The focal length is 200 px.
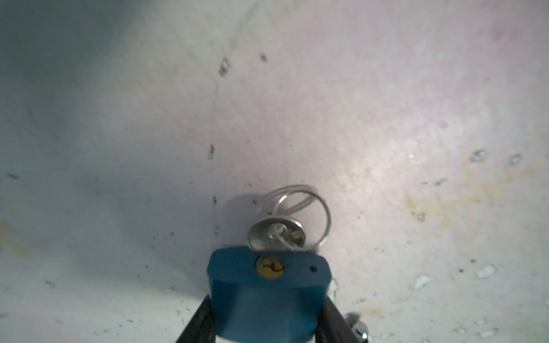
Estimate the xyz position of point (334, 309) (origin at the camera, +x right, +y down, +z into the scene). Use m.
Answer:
(0.023, 0.050, 0.077)

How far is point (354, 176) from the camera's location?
66mm

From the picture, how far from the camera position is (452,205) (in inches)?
2.78

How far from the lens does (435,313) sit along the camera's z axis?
9.6cm

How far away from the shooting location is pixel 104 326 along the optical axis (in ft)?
0.364

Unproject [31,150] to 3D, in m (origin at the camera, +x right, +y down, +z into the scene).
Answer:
(-0.082, -0.007, 0.064)

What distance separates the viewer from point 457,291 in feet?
0.292

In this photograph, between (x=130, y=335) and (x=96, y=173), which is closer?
(x=96, y=173)

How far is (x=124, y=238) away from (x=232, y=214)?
0.049 metres

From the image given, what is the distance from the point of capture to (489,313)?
0.095 meters

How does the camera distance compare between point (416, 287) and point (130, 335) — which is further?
point (130, 335)

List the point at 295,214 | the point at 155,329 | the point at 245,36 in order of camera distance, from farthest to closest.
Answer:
1. the point at 155,329
2. the point at 295,214
3. the point at 245,36

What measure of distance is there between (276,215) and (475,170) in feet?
0.208

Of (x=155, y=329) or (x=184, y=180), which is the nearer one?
(x=184, y=180)

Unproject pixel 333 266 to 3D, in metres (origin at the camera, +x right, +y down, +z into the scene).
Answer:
(0.025, 0.038, 0.084)

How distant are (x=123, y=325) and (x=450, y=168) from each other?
0.569ft

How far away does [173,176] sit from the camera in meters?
0.068

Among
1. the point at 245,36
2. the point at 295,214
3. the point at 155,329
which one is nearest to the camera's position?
the point at 245,36

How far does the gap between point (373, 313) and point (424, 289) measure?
25mm

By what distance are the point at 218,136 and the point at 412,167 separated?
61 millimetres

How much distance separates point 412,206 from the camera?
0.071 meters

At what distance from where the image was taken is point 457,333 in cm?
10.3
